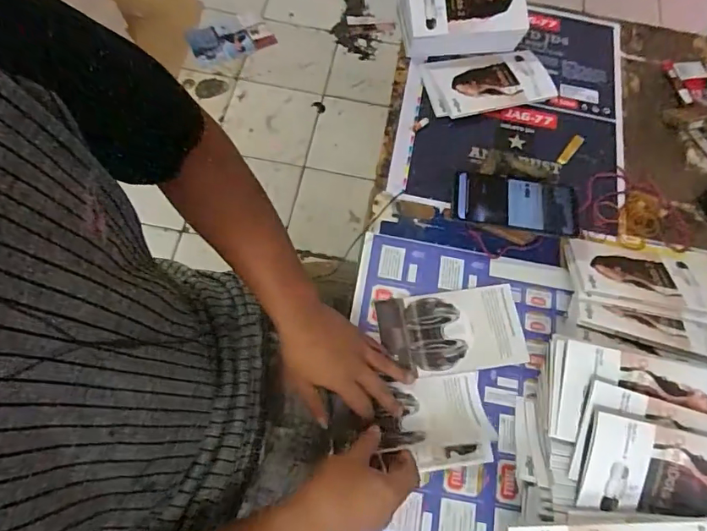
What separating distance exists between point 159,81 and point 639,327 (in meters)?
0.564

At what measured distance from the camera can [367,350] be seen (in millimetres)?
525

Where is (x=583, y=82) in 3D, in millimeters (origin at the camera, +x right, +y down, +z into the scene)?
(370, -294, 764)

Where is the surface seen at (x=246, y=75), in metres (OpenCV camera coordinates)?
(-0.381, -0.677, 1.694)

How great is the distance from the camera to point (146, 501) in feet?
1.226

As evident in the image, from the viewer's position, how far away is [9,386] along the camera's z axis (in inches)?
9.69

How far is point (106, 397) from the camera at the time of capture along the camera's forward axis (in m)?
0.326

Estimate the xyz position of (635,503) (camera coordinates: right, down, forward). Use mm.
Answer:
(266, 225, 449)

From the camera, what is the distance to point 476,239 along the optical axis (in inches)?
25.16

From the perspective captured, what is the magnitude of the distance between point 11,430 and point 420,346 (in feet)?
1.381

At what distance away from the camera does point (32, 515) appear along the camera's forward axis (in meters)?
0.267

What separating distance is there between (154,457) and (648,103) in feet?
2.711

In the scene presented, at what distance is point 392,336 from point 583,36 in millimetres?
626

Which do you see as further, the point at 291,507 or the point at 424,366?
the point at 424,366

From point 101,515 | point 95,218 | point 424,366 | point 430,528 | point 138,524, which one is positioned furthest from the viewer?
point 424,366

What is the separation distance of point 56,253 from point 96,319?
57 millimetres

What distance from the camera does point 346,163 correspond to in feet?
5.062

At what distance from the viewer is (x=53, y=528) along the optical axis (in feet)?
0.940

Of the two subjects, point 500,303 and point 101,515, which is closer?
point 101,515

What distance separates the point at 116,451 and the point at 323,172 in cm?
127.4

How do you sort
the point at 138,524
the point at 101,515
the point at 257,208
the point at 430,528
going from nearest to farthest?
1. the point at 101,515
2. the point at 138,524
3. the point at 257,208
4. the point at 430,528

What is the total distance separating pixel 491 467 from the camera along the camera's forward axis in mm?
534

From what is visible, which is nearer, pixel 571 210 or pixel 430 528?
pixel 430 528
